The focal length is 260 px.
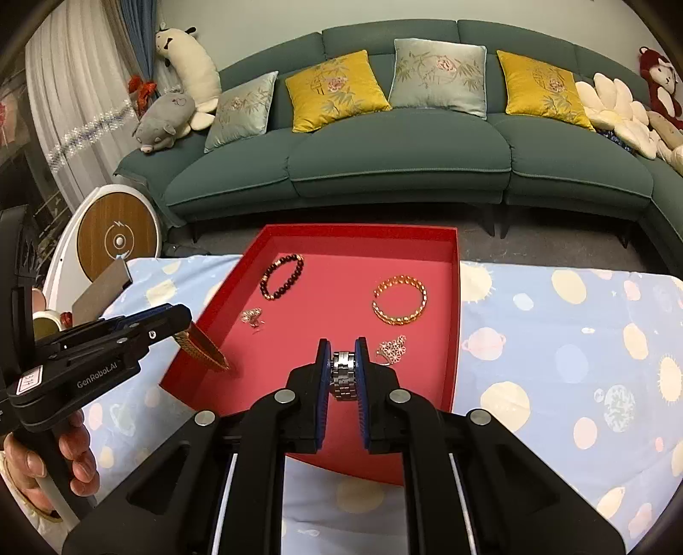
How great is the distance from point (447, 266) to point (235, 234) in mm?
1162

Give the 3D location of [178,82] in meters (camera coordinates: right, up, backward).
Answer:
(-1.152, 1.371, -1.191)

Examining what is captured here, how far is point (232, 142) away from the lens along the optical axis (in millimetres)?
1086

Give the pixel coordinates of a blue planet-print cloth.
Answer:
(576,342)

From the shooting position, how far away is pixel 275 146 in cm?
87.5

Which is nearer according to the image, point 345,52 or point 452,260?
point 452,260

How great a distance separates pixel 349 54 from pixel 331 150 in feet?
2.22

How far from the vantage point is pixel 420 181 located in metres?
0.69

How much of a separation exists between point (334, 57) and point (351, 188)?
0.89 meters

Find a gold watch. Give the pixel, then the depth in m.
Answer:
(205, 348), 0.191 m

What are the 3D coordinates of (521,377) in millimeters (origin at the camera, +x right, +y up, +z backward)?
(154, -86, -175)

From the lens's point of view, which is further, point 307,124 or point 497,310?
point 307,124

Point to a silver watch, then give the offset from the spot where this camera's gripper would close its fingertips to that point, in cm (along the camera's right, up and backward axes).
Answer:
(342, 376), offset (-0.1, -0.8, 1.7)

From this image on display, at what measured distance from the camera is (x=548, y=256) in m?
0.71

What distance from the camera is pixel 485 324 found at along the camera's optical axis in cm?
22.0

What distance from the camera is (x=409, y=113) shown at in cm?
81.8

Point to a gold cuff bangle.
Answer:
(400, 299)

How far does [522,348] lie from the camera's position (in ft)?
0.63

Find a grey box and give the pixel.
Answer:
(100, 290)

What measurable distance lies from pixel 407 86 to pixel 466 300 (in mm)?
1014

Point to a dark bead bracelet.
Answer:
[282, 276]

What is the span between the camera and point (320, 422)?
2.81 inches

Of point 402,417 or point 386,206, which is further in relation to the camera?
point 386,206
